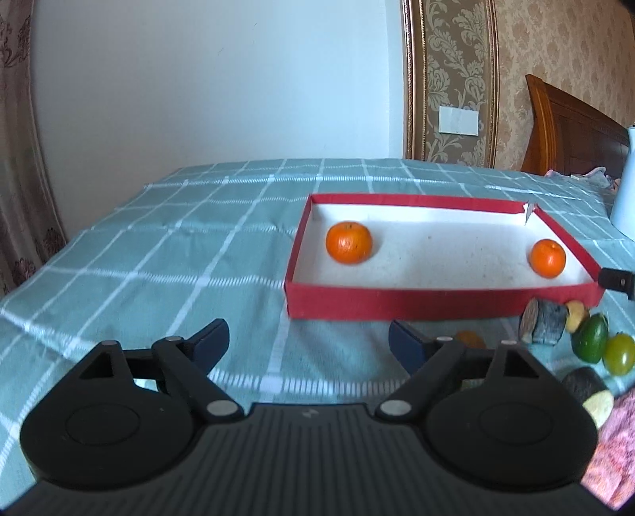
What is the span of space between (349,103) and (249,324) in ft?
2.69

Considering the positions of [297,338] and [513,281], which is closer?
[297,338]

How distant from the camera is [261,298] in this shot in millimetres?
241

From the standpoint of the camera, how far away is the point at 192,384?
0.07 meters

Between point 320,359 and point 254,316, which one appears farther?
point 254,316

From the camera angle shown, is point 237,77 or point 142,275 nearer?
point 142,275

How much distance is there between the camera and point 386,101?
84.3 centimetres

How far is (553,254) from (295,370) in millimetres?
269

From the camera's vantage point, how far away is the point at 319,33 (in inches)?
28.00

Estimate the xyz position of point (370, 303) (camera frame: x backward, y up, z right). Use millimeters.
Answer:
(-201, -36, 43)

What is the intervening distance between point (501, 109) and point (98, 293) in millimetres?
1292

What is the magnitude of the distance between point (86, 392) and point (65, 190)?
3.588ft

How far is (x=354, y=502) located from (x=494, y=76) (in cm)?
117.7

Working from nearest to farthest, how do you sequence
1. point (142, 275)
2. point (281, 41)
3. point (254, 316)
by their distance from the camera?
point (254, 316) → point (142, 275) → point (281, 41)

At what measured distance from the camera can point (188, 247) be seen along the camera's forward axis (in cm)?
32.5

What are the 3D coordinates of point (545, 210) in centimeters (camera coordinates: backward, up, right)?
(-39.9, 7.2, 42.0)

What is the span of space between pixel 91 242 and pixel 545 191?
0.86 meters

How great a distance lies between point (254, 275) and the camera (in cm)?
27.1

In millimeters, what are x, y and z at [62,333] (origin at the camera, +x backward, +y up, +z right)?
(-192, -75, -225)

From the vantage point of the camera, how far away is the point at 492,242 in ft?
1.00

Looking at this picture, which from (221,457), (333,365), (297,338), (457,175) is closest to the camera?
(221,457)

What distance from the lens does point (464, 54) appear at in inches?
28.08

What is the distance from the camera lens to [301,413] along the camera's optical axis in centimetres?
6.0
